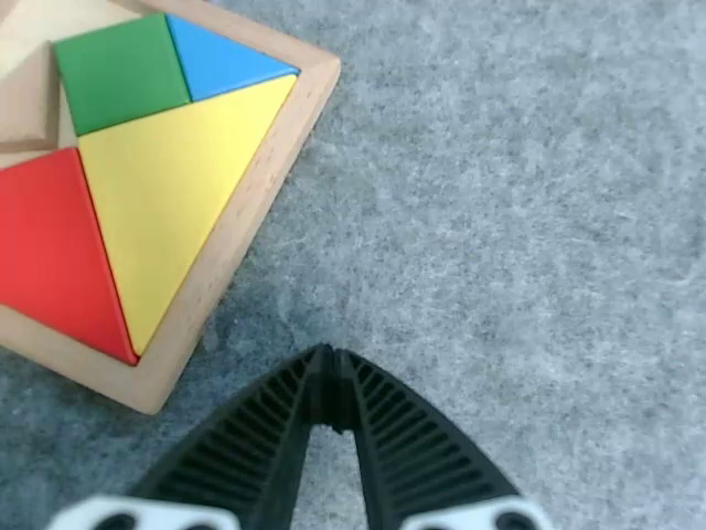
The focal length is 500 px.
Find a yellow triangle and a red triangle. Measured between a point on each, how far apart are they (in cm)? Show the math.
Yellow triangle: pixel (166, 171), depth ~ 14.4 cm
Red triangle: pixel (55, 269), depth ~ 13.6 cm
Difference across the image ~ 3.9 cm
Depth difference = 14.4 - 13.6 = 0.8 cm
Straight-line distance = sqrt(difference across the image**2 + depth difference**2) = sqrt(3.9**2 + 0.8**2) = 4.0 cm
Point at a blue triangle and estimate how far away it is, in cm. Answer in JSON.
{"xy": [218, 65], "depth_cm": 15.4}
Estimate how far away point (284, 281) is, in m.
0.147
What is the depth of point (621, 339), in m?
0.147
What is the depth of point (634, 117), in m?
0.166
